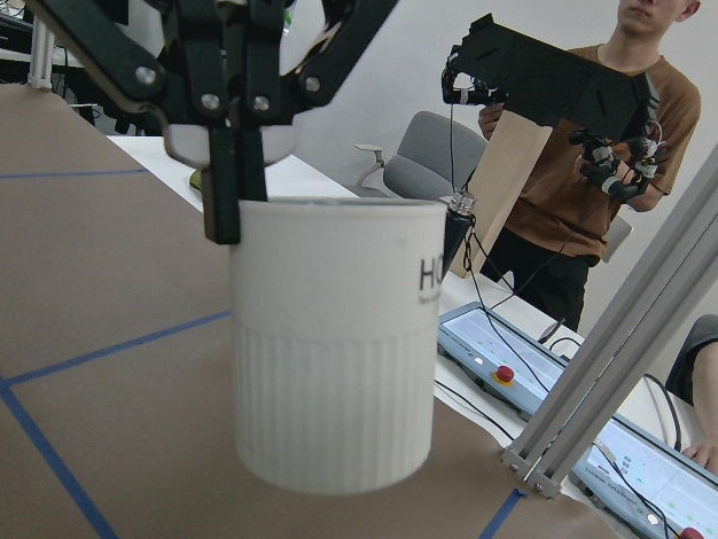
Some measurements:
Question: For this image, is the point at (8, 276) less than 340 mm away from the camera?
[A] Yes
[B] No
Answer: B

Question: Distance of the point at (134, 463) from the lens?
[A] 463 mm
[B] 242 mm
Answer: A

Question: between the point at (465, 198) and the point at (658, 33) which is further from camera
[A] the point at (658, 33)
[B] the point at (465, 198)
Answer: A

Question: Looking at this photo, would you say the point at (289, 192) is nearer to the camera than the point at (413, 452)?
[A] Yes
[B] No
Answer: B

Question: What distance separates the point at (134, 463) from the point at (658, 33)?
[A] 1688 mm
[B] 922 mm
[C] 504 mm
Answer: A

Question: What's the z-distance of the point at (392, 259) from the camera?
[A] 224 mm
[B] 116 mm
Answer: A

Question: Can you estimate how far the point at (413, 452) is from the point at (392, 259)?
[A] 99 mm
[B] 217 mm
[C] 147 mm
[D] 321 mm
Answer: A

